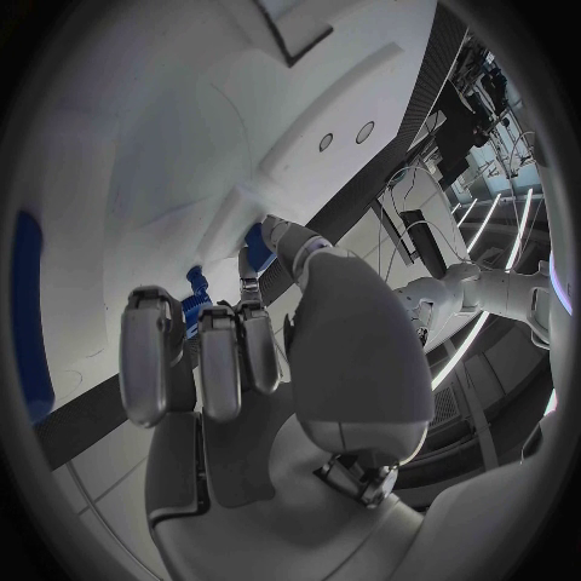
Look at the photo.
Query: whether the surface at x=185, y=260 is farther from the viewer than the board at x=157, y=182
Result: Yes
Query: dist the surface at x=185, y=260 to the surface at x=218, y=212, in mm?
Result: 40 mm
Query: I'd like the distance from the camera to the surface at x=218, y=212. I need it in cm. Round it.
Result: 9 cm
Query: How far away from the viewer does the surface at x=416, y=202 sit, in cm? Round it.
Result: 101 cm
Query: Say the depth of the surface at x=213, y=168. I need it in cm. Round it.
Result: 7 cm
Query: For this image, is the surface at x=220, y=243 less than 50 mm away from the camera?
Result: No
